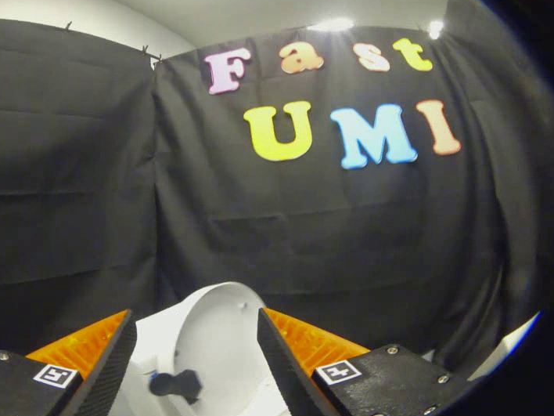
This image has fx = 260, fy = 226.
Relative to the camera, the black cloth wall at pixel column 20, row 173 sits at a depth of 0.58 metres.
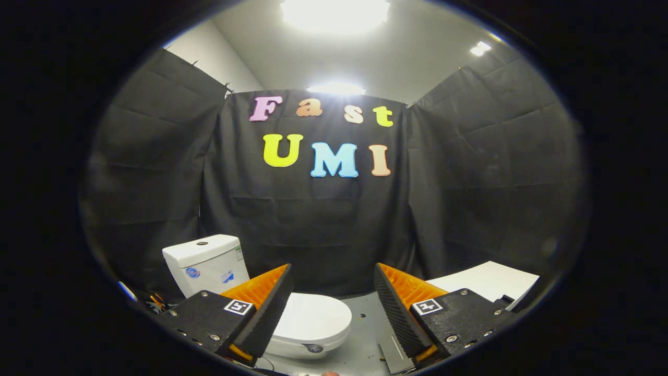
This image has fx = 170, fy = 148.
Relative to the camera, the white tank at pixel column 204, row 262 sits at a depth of 0.37 metres.
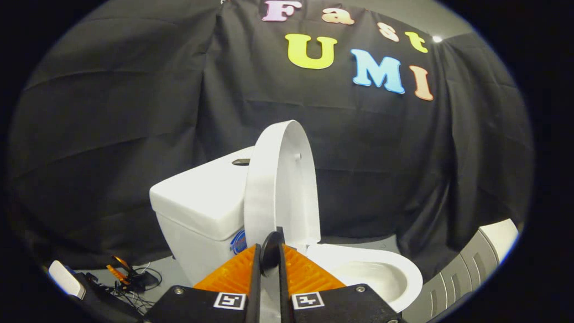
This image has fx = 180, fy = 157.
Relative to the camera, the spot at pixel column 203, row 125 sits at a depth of 0.99 metres.
